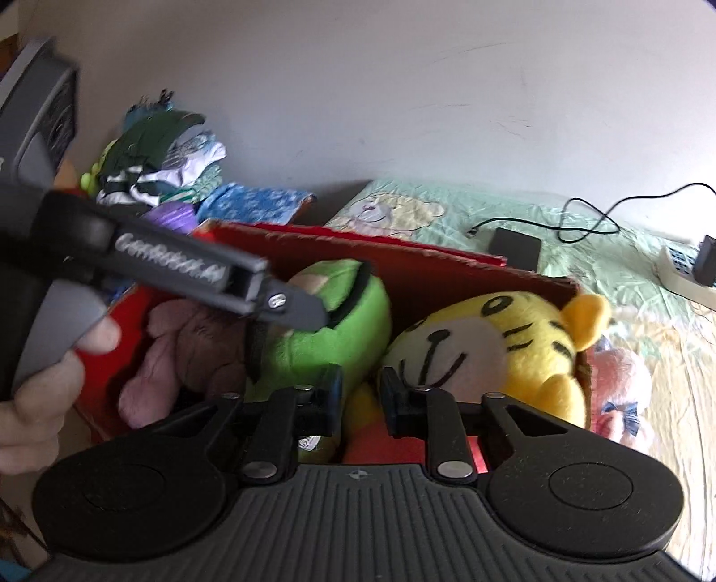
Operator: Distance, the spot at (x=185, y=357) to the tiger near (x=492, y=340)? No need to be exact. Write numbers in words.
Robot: Seven inches
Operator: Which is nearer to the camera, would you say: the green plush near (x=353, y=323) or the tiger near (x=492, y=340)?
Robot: The tiger
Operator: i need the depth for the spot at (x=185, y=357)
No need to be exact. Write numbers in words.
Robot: Eight inches
